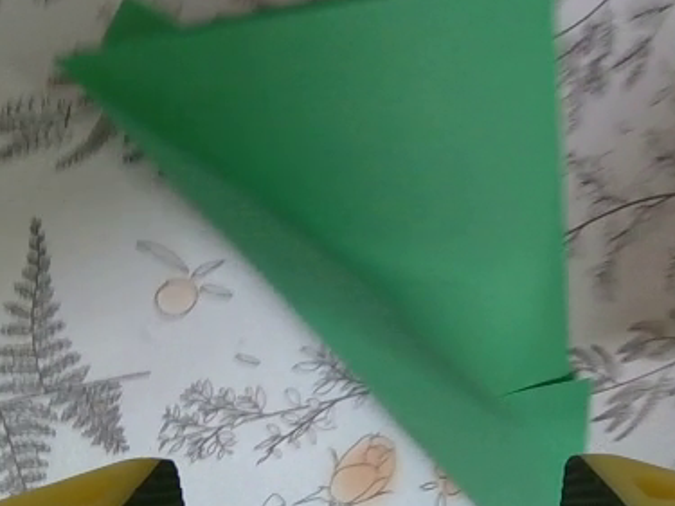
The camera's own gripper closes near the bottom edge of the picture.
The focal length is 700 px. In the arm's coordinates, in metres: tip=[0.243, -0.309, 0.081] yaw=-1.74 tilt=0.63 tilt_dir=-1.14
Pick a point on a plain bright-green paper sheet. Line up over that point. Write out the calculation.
Plain bright-green paper sheet: at (362, 139)
Spot straight below the gripper: (213, 365)
Error right in the picture ≈ 0.033 m
Error up in the picture ≈ 0.047 m
Picture right, in the arm's axes = (cos(yaw), sin(yaw)) = (cos(-1.74), sin(-1.74)) = (-0.168, -0.986)
Picture up, in the arm's axes = (-sin(yaw), cos(yaw)) = (0.986, -0.168)
Move = error right * picture right + error up * picture up = 0.033 * (-0.168, -0.986) + 0.047 * (0.986, -0.168) = (0.041, -0.040) m
New position = tip + move = (0.243, -0.309) + (0.041, -0.040) = (0.284, -0.349) m
Distance to move = sqrt(0.041^2 + (-0.040)^2) = 0.057 m
Lined up already (within 0.02 m)? 0.057 >= 0.02, so no
